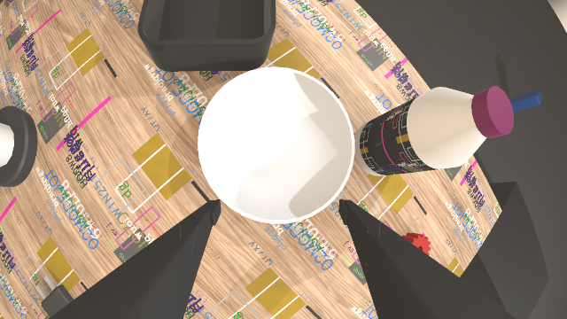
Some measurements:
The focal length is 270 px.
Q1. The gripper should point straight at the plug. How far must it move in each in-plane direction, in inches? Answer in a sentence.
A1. The planar move that aligns the end effector with the plug is 9.2 in left and 5.0 in down.

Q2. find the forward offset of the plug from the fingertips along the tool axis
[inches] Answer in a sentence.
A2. Only counting the approach direction, the plug is forward of the fingertip plane by 0.6 in.

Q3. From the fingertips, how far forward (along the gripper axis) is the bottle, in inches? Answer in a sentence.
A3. The gripper's remaining advance to be level with the bottle is 1.2 in.

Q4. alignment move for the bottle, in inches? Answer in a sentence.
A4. Pointing the fingers straight at the bottle calls for a shift of 3.9 in right and 1.4 in up.

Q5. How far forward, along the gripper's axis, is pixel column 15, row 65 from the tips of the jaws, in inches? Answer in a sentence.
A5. The along-axis distance from the fingertips to pixel column 15, row 65 works out to 4.5 in.

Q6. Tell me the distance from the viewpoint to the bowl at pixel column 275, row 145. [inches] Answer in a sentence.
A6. The bowl lies at roughly 10.1 in from the camera.

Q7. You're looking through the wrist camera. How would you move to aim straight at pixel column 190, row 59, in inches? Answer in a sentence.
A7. Depth aside, aligning with pixel column 190, row 59 needs a move of 3.2 in left and 3.3 in up.

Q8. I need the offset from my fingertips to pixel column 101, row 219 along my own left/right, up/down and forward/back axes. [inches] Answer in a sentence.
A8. For the jaws to reach pixel column 101, row 219, they need to travel 6.8 in left, 2.2 in down and 2.8 in forward.

